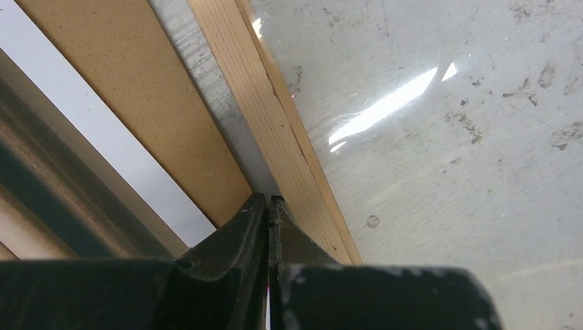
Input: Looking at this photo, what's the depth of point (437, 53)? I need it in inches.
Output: 5.7 inches
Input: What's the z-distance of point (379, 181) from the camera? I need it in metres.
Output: 0.160 metres
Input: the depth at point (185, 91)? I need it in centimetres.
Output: 13.3 centimetres
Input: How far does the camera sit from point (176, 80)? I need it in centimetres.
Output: 13.2 centimetres
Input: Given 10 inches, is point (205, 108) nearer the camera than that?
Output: yes
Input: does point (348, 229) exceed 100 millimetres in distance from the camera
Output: yes
